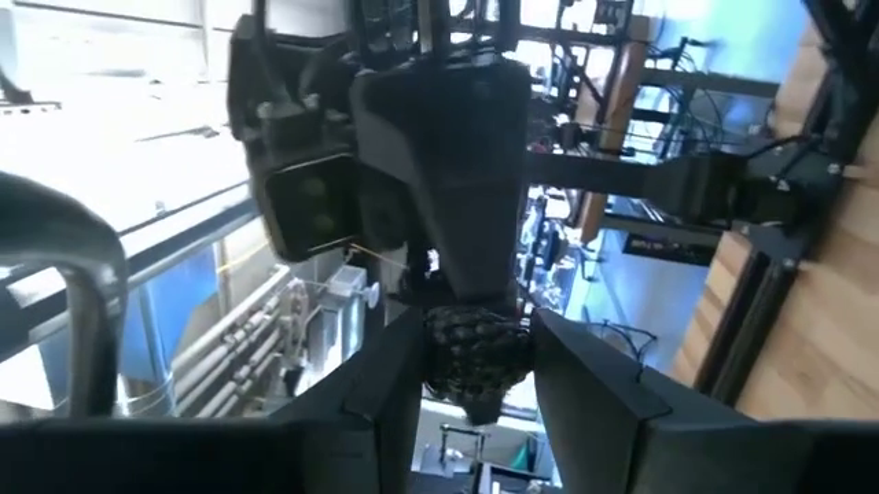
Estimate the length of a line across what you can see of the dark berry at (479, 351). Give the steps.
Actual span ≈ 3.0 cm
Edges: (479, 306), (479, 424)
Span in pixels = 424 − 306 = 118 px
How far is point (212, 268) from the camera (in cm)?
246.6
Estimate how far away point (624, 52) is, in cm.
162.1
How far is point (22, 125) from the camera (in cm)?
157.0
